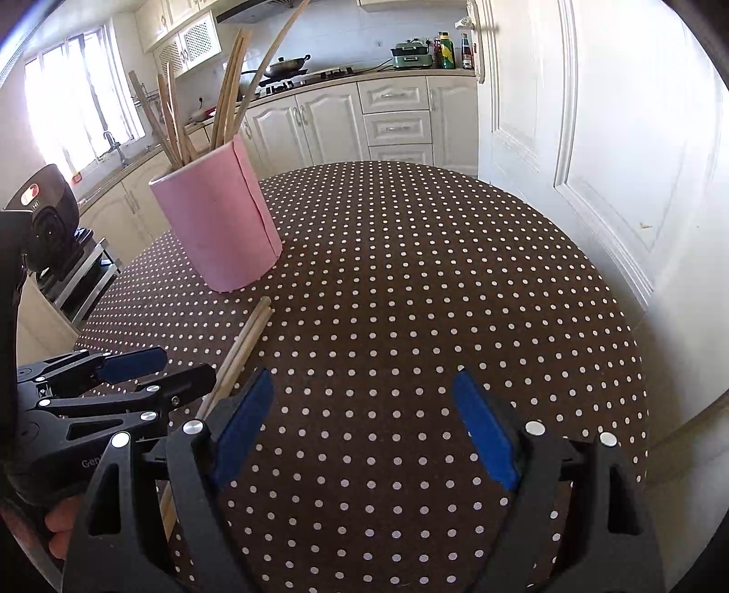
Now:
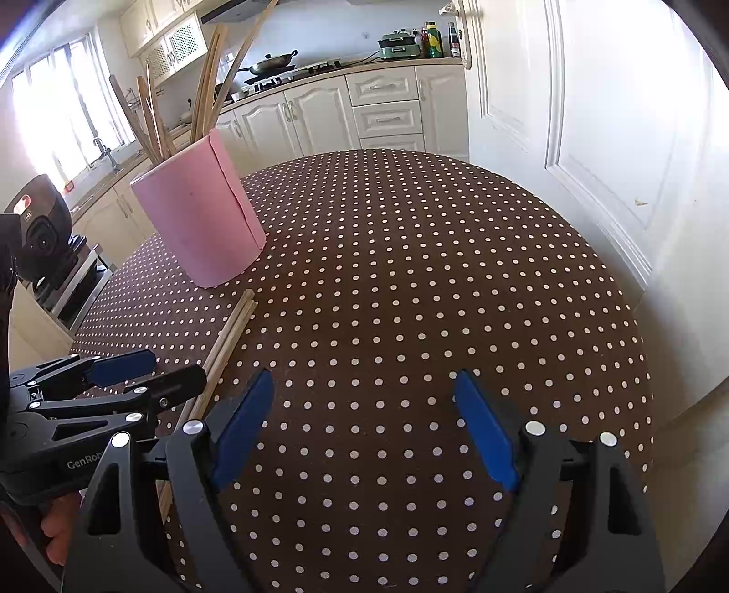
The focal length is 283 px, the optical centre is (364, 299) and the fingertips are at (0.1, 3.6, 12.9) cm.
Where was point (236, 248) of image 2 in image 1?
[253, 255]
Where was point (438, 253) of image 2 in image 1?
[452, 270]
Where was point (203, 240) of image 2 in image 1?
[221, 245]
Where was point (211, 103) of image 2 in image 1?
[233, 111]
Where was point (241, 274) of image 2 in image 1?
[257, 280]
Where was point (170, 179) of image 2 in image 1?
[192, 183]
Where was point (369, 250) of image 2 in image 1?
[385, 264]
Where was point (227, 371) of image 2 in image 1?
[243, 376]
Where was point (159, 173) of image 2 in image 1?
[181, 176]
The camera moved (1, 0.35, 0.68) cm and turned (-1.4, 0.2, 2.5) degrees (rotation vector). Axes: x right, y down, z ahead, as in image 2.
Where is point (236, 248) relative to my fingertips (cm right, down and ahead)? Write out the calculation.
In image 1: (253, 255)
Lens distortion: too large to triangulate
Depth by eye ≈ 19.9 cm
Right of the camera ≈ -9.9 cm
Down from the camera ≈ -3.9 cm
From the fingertips = (right, down, depth) − fingertips = (-9.9, -3.9, 19.9) − (0.1, 3.6, 12.9) = (-10.0, -7.5, 7.0) cm
Between the fingers? no
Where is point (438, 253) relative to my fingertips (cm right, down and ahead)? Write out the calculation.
In image 1: (452, 270)
Lens distortion: small
With the camera's turn undone = (452, 270) rotated by (1.4, -0.2, -2.5) degrees = (450, 259)
Parallax in x = 450 − 438 = 12 px
Pixels from centre = 450 − 364 = 86 px
Depth = (focal length × move right − pixels from centre × move ahead) ÷ parallax = (283 × 1 − 86 × 0.68) ÷ 12 = (283 − 58.48) ÷ 12 = 224.52 ÷ 12 = 18.7 cm
Right of the camera ≈ 5.1 cm
Down from the camera ≈ -3.1 cm
From the fingertips = (right, down, depth) − fingertips = (5.1, -3.1, 18.7) − (0.1, 3.6, 12.9) = (5.0, -6.7, 5.8) cm
Between the fingers? no
